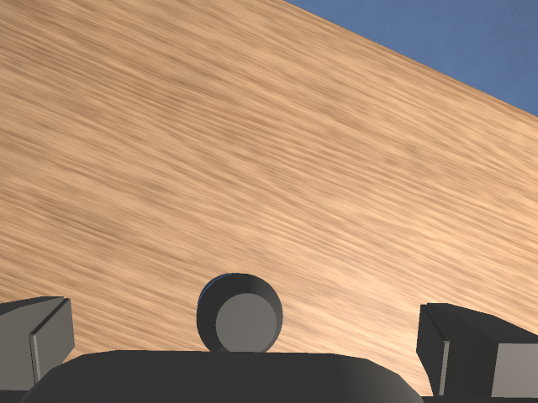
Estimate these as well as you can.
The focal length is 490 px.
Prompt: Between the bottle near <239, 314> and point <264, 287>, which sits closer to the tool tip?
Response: It's the bottle near <239, 314> that's closer.

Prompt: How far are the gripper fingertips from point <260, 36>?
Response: It measures 302 millimetres.

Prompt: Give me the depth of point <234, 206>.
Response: Maybe 377 millimetres.

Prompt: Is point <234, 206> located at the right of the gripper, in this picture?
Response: no

